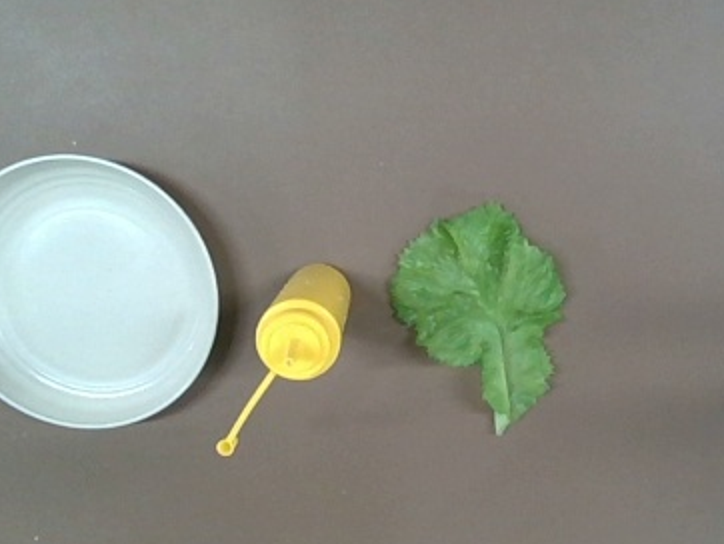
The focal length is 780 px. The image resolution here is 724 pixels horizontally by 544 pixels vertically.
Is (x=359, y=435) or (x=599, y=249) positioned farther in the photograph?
(x=359, y=435)

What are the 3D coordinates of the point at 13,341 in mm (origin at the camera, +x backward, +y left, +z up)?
(-602, 256, -52)

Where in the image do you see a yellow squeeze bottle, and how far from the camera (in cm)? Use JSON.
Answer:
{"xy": [307, 321], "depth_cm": 43.7}

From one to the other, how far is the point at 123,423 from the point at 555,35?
418mm

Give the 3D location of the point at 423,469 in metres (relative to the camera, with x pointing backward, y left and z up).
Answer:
(-0.597, -0.048, -0.154)

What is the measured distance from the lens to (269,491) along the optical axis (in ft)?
2.011

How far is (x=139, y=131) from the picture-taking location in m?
0.575

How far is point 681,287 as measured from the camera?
0.552 m

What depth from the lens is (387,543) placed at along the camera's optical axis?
2.003ft

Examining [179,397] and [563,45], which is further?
[179,397]

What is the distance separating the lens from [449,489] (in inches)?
23.53

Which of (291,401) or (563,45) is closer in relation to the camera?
(563,45)

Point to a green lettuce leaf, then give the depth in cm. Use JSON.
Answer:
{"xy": [483, 305], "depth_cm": 54.2}

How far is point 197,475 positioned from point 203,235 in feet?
0.620

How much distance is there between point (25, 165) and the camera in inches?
22.14

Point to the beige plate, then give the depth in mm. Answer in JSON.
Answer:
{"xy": [79, 291], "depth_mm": 593}

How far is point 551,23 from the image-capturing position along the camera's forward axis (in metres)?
0.532

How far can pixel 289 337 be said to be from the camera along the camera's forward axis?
0.436 m

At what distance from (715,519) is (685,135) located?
30.3 cm

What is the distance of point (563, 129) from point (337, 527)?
13.86 inches
